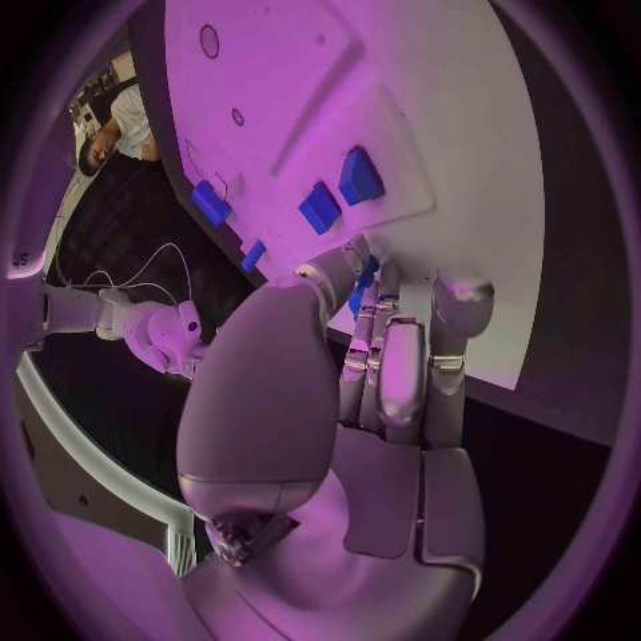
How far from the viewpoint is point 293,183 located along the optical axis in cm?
11.6

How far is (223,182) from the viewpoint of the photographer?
0.149 meters

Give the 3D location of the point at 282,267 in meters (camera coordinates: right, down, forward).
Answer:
(-0.058, -0.061, 0.255)

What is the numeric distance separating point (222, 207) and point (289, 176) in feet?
0.553

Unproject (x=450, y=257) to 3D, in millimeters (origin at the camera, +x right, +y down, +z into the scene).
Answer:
(74, -29, 87)

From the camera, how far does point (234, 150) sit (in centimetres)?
12.8

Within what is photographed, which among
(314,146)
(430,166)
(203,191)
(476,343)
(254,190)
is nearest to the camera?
(430,166)

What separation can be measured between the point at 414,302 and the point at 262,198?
0.167 metres

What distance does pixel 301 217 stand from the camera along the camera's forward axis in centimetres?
14.5

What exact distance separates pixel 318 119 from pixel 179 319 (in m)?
0.362

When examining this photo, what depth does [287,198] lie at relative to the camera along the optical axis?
133 millimetres

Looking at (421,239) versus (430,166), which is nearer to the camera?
(430,166)

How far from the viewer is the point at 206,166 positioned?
0.148 metres

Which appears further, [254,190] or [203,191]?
[203,191]

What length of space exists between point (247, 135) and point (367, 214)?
0.104m

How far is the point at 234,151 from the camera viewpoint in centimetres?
13.0

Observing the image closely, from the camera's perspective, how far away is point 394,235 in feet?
0.341

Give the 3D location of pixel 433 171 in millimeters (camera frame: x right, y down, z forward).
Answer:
(50, -54, 63)

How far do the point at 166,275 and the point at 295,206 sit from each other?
1.437 metres

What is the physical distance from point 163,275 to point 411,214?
5.111 ft

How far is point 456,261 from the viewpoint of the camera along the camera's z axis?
0.087 meters

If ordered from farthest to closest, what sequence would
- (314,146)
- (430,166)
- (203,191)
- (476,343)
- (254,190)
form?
(203,191) > (254,190) > (476,343) > (314,146) > (430,166)

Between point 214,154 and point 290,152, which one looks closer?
point 290,152
